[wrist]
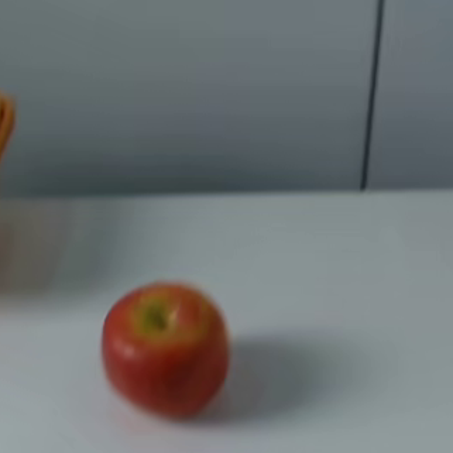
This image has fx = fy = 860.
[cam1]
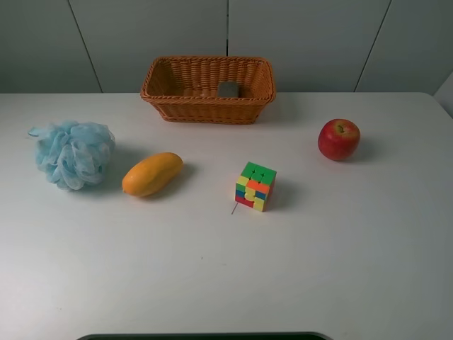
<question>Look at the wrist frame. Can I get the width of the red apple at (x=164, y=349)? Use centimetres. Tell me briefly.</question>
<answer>Around 7.4 cm across.</answer>
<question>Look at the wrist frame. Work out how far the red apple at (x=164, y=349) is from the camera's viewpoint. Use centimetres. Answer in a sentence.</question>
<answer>That's 48.5 cm.</answer>
